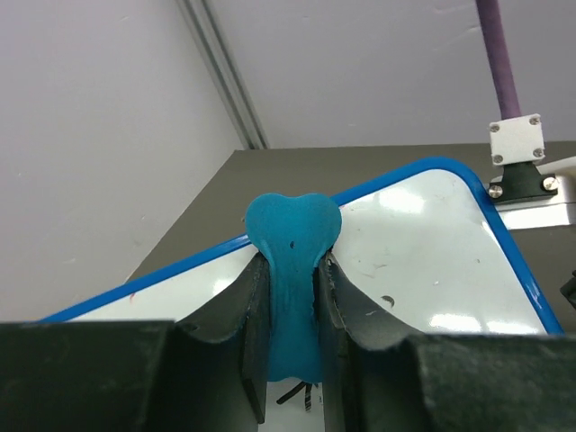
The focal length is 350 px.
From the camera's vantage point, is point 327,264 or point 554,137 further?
point 554,137

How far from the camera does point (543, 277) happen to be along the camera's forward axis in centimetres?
26.5

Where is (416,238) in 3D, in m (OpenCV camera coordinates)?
(0.056, 0.010, 0.158)

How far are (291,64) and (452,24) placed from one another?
20.0cm

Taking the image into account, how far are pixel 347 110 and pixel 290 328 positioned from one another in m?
0.42

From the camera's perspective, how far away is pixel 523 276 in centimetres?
14.8

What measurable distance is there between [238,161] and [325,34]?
0.715 ft

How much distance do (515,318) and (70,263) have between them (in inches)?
15.27

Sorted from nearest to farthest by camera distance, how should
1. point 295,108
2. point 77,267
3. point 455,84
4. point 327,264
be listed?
point 327,264 < point 77,267 < point 455,84 < point 295,108

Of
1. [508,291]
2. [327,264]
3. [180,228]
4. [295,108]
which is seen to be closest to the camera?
[327,264]

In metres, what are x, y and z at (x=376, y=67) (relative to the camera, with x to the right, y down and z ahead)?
(0.103, -0.184, 0.429)

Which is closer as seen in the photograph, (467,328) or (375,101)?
(467,328)

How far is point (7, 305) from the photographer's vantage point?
31.5 cm

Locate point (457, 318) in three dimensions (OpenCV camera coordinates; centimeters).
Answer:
(7.1, 4.4, 15.0)

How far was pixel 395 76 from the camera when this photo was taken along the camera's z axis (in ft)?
1.41

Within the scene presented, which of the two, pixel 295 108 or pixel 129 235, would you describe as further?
pixel 295 108

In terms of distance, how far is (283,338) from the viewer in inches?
4.82

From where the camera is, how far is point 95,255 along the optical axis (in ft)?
1.26

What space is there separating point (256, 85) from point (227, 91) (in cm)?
4.7

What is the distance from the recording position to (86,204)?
37.1 centimetres

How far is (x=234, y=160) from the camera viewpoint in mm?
548

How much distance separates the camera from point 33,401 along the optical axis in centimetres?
3.4
